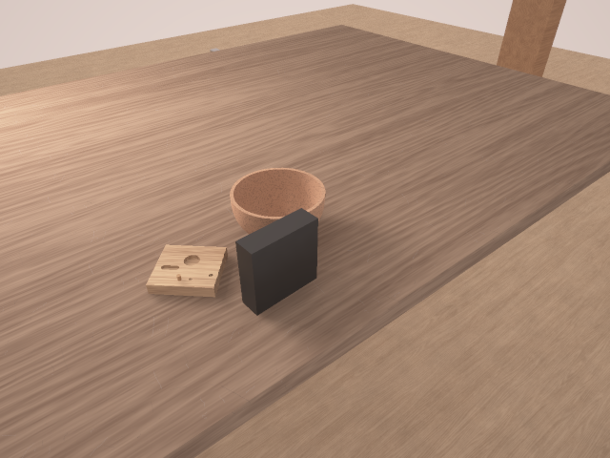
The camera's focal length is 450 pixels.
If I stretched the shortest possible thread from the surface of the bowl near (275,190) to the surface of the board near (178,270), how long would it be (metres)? 0.033
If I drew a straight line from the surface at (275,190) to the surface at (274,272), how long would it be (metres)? 0.202
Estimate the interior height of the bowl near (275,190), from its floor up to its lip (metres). 0.064
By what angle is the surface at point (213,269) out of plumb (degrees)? 89
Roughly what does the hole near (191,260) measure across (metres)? 0.021
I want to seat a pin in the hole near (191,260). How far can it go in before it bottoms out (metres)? 0.006
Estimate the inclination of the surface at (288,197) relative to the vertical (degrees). 33
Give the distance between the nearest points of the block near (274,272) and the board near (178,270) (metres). 0.035
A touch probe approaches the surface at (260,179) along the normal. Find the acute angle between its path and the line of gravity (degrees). 86
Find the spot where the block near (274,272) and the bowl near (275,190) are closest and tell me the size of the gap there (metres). 0.020
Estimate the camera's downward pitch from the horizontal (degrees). 37
